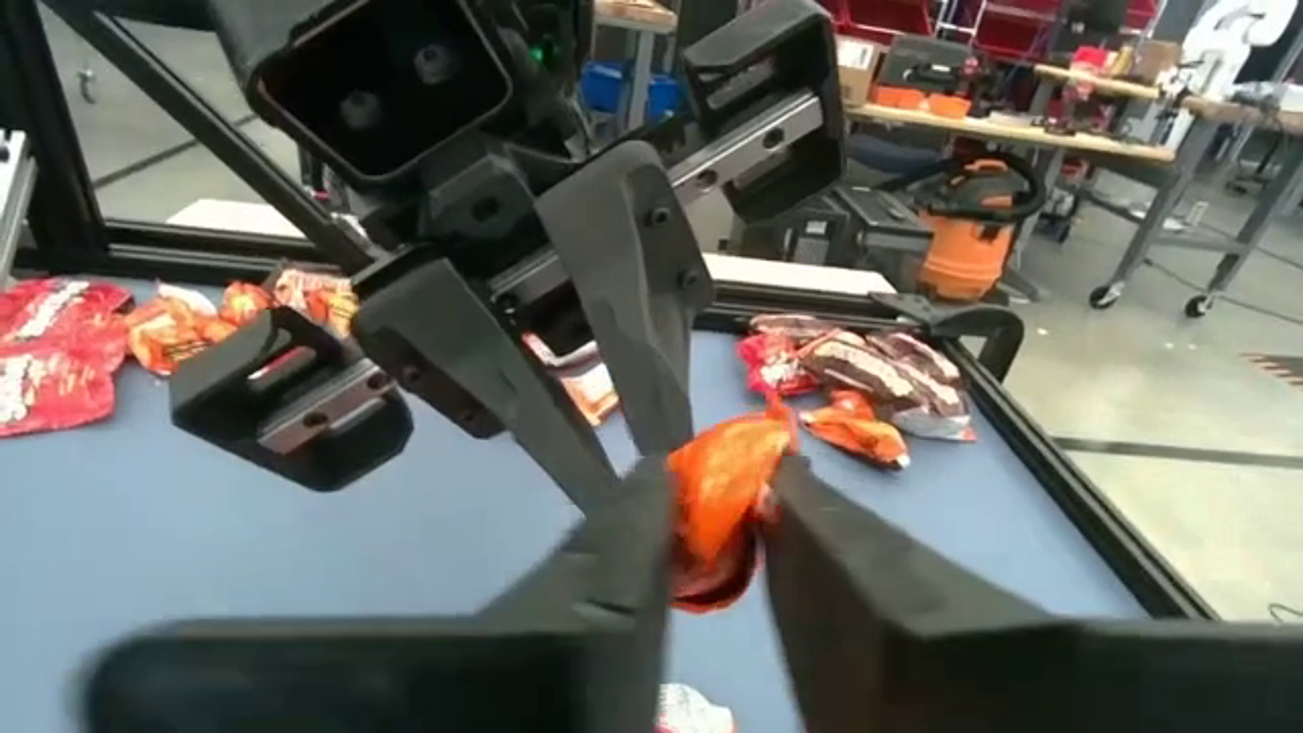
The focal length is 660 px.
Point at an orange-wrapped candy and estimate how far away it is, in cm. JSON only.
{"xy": [843, 424], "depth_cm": 45.6}
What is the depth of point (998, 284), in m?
3.23
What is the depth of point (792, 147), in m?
0.18
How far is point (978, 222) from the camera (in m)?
2.80
